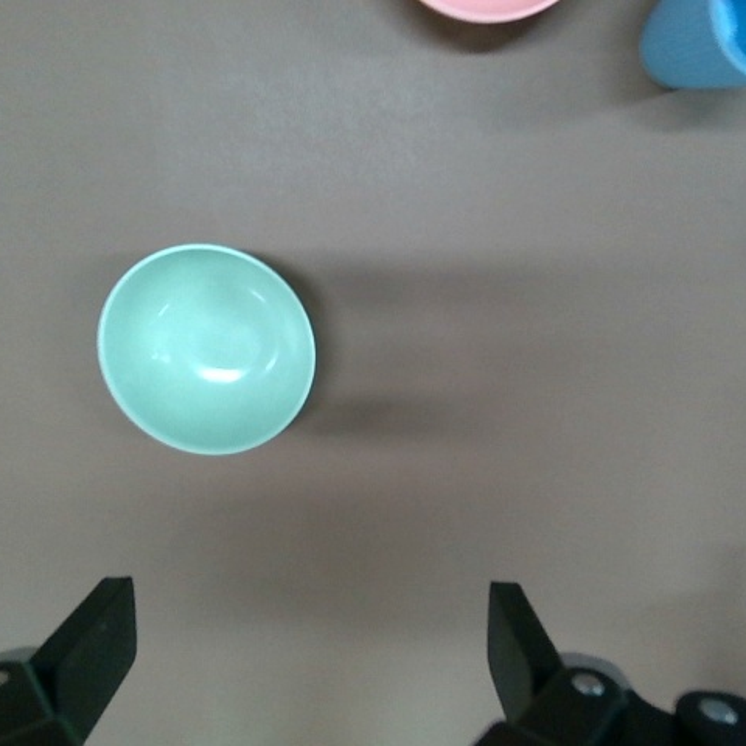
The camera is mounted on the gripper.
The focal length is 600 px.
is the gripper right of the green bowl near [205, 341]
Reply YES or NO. YES
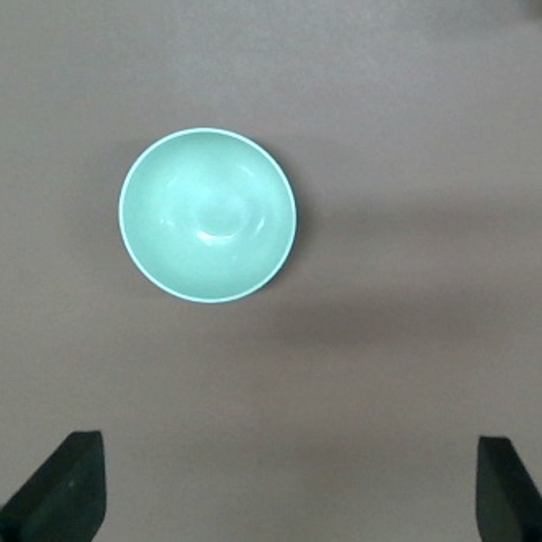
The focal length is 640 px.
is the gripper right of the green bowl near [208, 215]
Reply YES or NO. YES
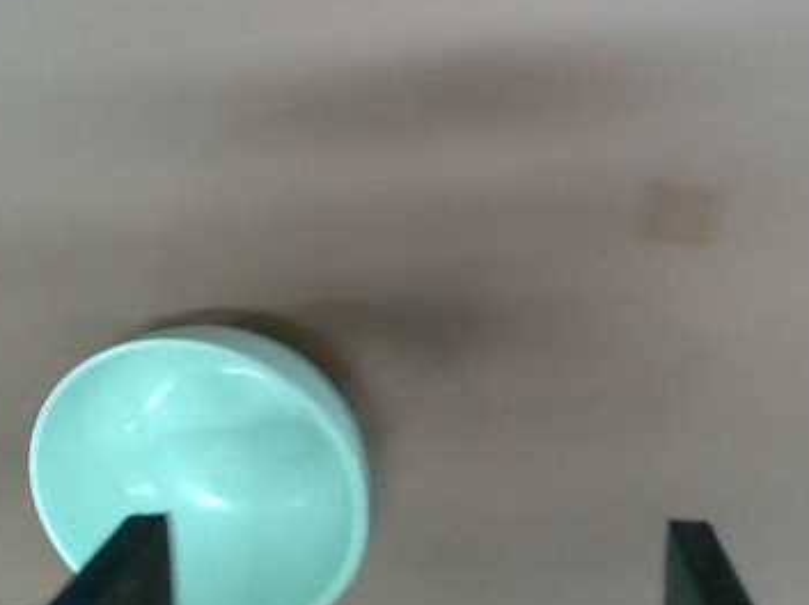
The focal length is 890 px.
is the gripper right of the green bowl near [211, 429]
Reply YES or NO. YES
